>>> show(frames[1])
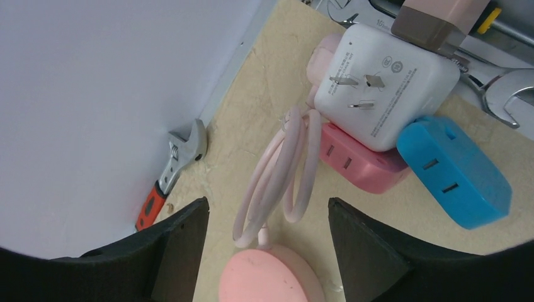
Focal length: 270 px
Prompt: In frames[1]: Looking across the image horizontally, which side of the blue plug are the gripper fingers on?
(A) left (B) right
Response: (A) left

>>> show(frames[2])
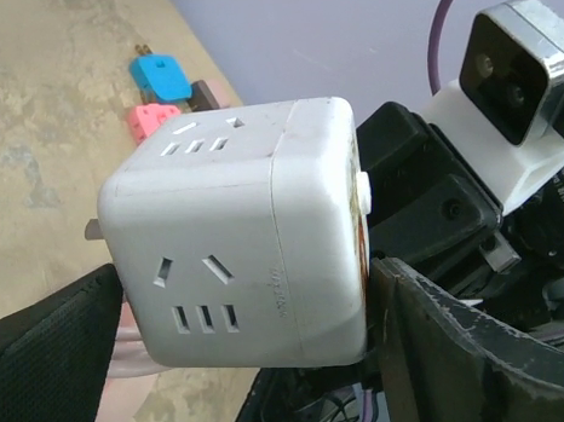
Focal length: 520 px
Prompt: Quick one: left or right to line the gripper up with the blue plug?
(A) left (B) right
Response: (A) left

